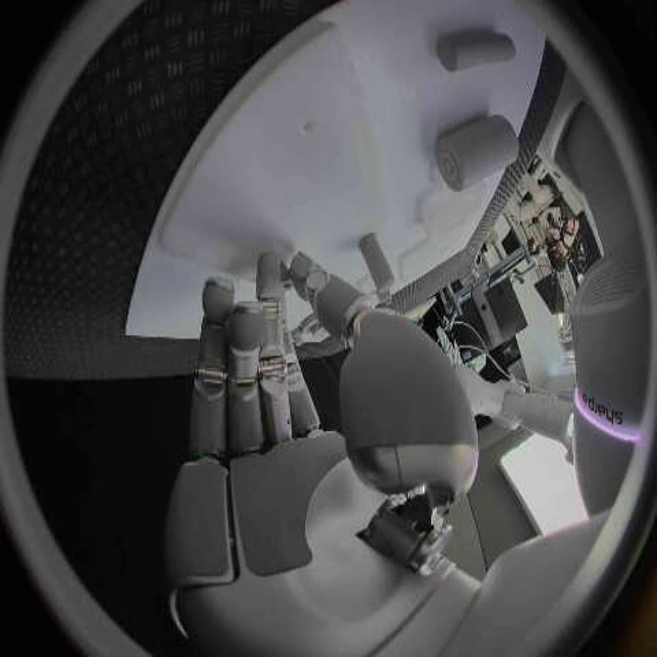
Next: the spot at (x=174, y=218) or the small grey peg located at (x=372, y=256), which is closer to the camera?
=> The spot at (x=174, y=218).
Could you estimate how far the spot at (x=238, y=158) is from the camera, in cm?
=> ~5.7 cm.
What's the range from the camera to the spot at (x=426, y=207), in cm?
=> ~14.4 cm.
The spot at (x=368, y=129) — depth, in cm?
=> ~6.7 cm.
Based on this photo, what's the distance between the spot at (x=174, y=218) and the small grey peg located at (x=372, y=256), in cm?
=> ~12.8 cm.
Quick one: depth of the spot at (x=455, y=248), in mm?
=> ~271 mm.
